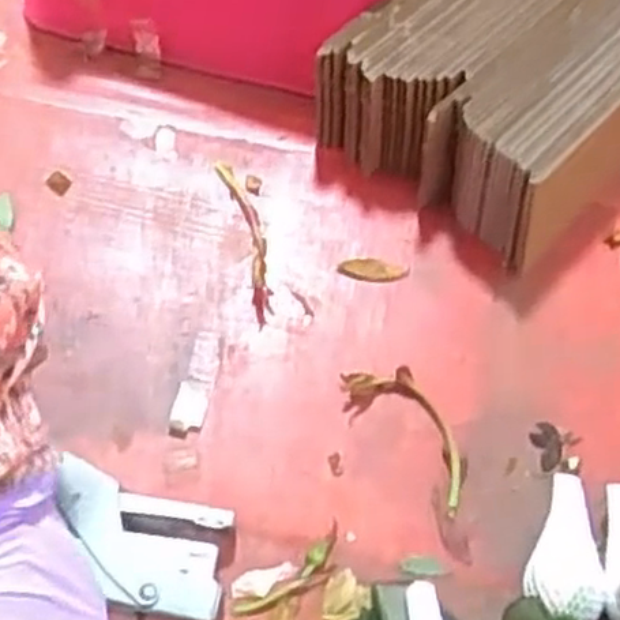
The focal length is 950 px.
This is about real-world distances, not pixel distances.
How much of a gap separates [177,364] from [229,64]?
0.172 meters

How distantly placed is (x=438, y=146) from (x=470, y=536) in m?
0.185

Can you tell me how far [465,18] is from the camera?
46.1cm

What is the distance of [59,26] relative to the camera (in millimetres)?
527

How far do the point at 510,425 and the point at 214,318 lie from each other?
155 mm

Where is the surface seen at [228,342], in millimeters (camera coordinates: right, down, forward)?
(-41, 16, 473)

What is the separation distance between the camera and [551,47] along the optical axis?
0.457m

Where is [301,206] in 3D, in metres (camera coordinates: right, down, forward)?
(-0.004, -0.055, 0.504)

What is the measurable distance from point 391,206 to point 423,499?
0.156 m

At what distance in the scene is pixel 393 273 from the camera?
19.41 inches

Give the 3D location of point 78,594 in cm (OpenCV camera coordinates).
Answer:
(-8.2, 10.1, 33.8)

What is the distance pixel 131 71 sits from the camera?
532 mm

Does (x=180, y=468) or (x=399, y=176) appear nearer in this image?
(x=180, y=468)

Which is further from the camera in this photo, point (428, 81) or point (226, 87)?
point (226, 87)

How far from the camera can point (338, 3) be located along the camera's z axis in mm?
472

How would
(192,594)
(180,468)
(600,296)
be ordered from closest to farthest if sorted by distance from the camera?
(192,594)
(180,468)
(600,296)

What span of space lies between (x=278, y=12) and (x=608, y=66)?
0.543 feet

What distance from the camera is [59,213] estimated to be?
1.625 ft

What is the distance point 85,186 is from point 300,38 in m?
0.139

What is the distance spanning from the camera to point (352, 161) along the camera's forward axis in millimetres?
510

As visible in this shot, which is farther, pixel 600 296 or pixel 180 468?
pixel 600 296

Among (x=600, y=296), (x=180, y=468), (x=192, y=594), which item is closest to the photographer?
(x=192, y=594)

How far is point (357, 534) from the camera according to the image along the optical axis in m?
0.441
